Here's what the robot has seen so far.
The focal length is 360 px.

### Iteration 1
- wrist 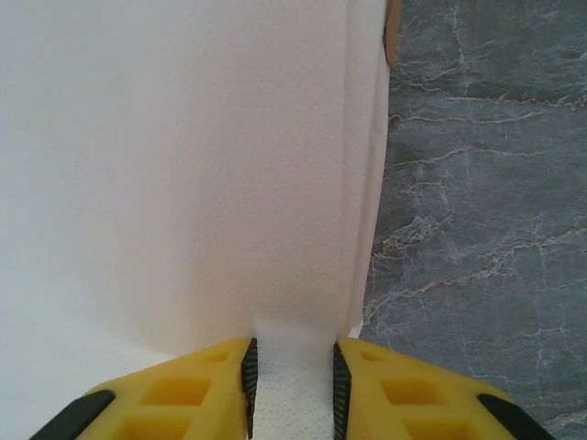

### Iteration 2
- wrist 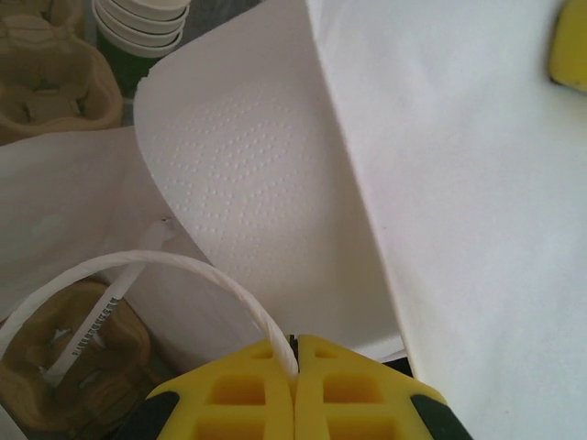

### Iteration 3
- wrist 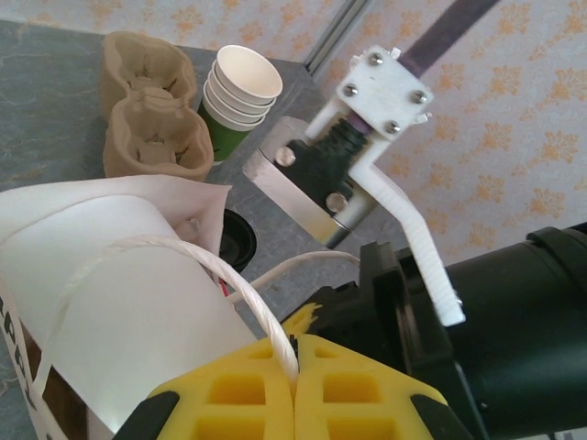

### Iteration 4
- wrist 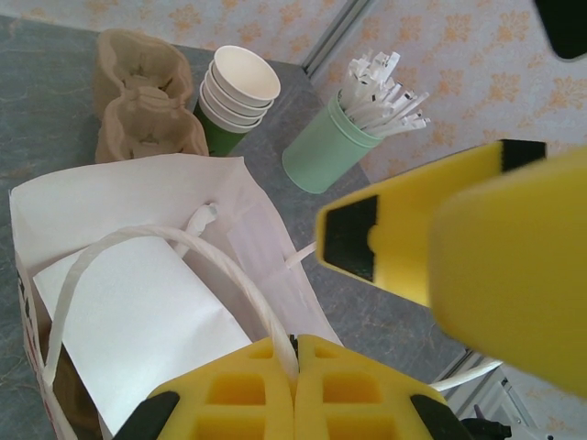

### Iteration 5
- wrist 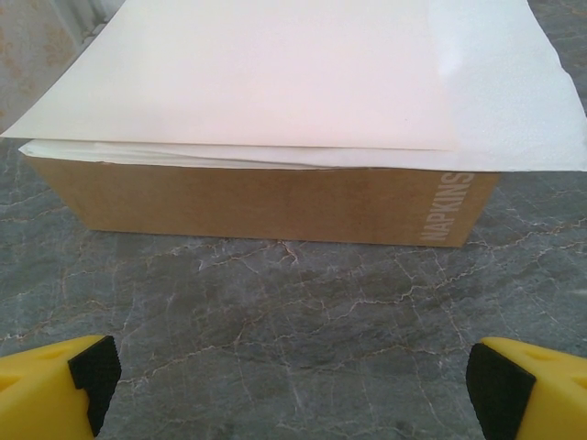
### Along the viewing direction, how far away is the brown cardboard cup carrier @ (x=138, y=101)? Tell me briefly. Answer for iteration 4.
Roughly 390 mm from the viewpoint.

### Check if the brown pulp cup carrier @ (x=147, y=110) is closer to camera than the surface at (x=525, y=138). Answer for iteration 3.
Yes.

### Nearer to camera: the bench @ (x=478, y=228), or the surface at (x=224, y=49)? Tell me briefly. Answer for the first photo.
The surface at (x=224, y=49) sits closer.

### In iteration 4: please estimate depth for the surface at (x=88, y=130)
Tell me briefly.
Looks like 461 mm.

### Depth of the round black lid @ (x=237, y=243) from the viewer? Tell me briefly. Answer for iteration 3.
Maybe 458 mm.

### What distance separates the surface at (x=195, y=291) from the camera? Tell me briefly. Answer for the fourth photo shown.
Depth: 208 mm.

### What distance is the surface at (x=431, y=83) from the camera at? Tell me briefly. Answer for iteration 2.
The surface at (x=431, y=83) sits about 73 mm away.

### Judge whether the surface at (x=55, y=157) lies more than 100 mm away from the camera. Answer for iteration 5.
Yes.

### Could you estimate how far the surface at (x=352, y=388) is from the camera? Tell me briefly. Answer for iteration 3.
Its depth is about 70 mm.

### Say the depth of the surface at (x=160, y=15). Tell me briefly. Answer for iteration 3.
Approximately 608 mm.

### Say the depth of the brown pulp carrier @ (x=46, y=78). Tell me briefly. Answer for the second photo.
It's about 336 mm away.

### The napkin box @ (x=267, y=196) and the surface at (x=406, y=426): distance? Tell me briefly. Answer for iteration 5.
107 mm

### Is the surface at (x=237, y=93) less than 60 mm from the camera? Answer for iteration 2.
No.

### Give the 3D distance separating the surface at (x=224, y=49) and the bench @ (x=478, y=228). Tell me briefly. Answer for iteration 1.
104 mm

